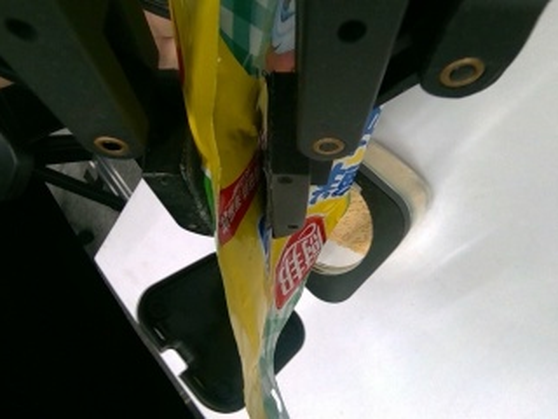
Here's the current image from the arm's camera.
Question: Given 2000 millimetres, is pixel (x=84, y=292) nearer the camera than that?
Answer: yes

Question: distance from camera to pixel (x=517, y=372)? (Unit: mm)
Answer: about 244 millimetres

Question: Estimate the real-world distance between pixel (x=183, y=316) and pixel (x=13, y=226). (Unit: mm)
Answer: about 1318 millimetres

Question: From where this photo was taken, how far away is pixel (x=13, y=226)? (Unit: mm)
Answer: about 1220 millimetres

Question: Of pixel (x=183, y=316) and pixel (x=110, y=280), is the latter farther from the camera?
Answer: yes

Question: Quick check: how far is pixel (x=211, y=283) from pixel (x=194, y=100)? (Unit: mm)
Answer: about 145 millimetres

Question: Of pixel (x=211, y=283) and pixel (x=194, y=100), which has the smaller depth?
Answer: pixel (x=194, y=100)

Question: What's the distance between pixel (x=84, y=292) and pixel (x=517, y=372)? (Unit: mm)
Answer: about 1278 millimetres

